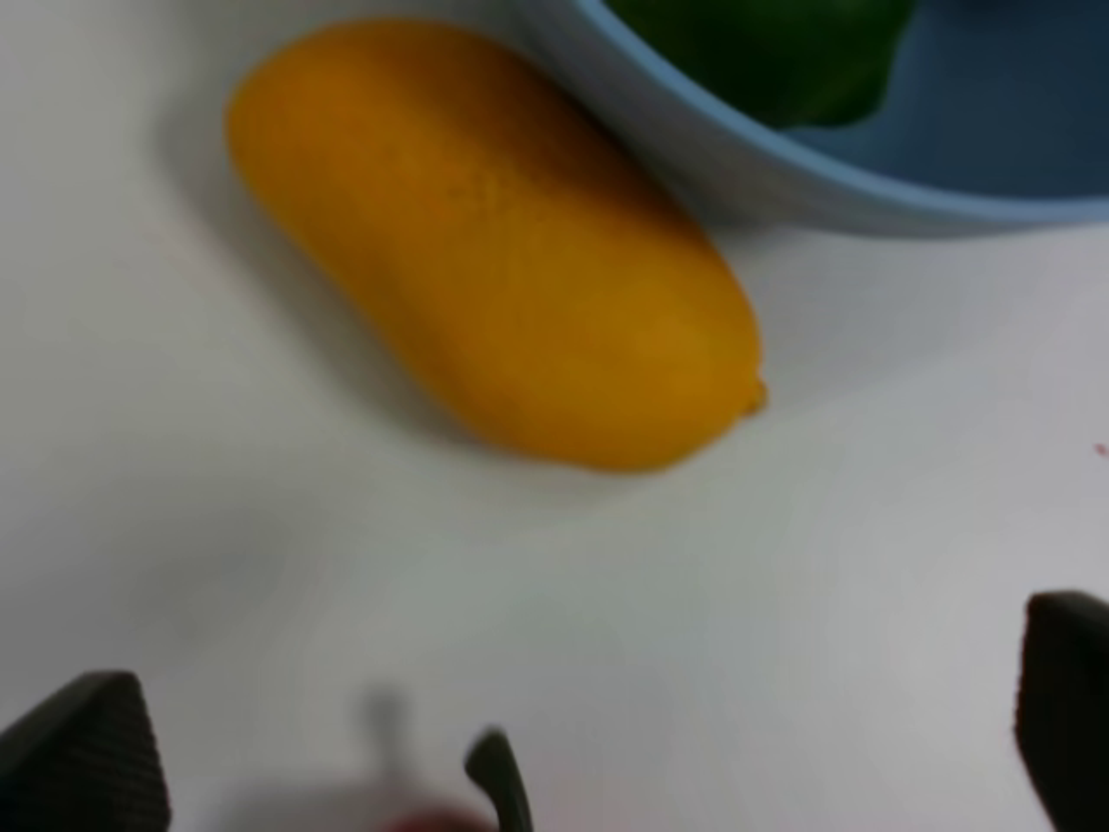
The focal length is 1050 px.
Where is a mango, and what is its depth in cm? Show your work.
Location: (494, 241)
Endpoints: (294, 41), (701, 448)
Size in the image = √((701 - 294)² + (448 - 41)²) = 576 px
Actual size ≈ 10.2 cm
Distance = focal length × actual size / size in the image = 1050 × 10.2 / 576 = 18.6 cm
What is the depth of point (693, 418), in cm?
18.5
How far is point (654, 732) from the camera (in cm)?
20.5
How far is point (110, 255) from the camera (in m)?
0.200
